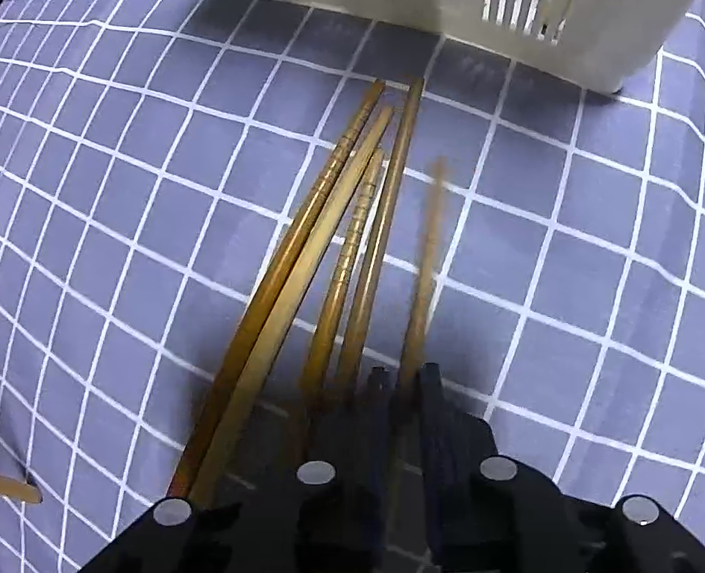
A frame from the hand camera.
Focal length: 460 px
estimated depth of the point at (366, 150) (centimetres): 14
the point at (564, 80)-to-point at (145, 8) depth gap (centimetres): 4
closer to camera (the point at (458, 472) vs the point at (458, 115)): point at (458, 472)
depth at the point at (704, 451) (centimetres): 11
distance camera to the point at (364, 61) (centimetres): 14
